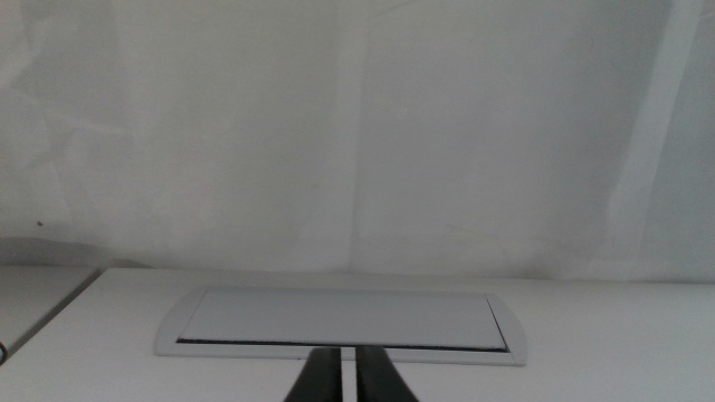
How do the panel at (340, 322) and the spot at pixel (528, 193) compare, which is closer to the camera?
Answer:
the panel at (340, 322)
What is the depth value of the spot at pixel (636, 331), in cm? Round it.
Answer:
50 centimetres
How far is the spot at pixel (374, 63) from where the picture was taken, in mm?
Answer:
493 millimetres
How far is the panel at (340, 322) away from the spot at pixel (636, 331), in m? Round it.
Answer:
0.29 metres
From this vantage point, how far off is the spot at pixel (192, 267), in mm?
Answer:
596 millimetres
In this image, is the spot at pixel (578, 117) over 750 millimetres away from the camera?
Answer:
no
